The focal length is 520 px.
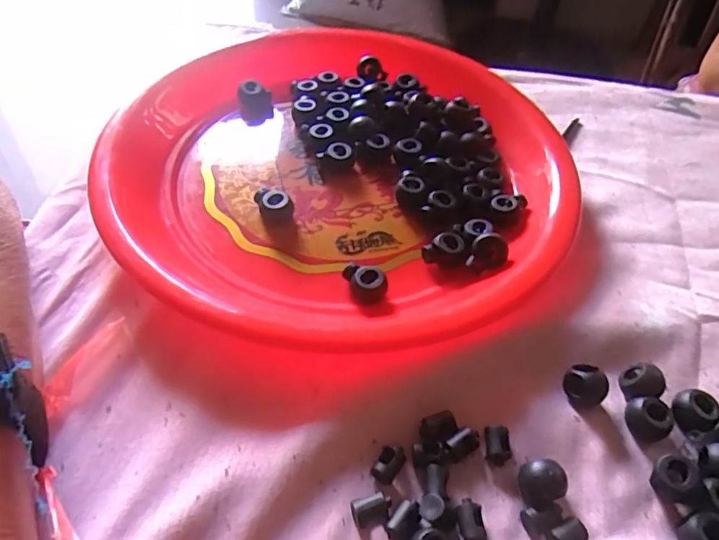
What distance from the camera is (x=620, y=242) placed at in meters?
0.29

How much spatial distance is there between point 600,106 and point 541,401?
0.800 ft

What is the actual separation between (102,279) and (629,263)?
274mm

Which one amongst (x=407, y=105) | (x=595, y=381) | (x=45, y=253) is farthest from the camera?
(x=407, y=105)

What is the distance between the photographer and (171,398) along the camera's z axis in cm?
21.9

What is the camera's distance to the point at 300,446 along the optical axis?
0.20m

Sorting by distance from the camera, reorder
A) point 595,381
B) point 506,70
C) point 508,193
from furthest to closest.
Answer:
point 506,70 > point 508,193 > point 595,381

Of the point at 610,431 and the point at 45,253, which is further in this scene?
the point at 45,253

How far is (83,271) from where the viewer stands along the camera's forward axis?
0.852ft

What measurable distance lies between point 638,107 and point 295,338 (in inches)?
12.22

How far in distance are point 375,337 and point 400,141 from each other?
0.478ft

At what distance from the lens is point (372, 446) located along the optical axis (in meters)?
0.21

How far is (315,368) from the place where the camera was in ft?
0.71

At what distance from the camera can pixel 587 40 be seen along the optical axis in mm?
1373

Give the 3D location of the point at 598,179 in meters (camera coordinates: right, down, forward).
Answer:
(0.149, -0.056, 0.327)

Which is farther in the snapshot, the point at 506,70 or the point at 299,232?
the point at 506,70

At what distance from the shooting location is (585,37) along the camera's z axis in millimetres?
1362

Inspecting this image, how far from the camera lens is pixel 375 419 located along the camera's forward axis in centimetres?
21.6

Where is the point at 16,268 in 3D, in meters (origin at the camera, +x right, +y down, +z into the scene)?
(-0.137, -0.001, 0.210)

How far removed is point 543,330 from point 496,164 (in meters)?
0.11

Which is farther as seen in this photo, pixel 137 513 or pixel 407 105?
pixel 407 105

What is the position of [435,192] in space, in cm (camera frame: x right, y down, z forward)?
(4.2, -4.3, 29.1)

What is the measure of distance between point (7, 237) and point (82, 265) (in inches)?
1.97
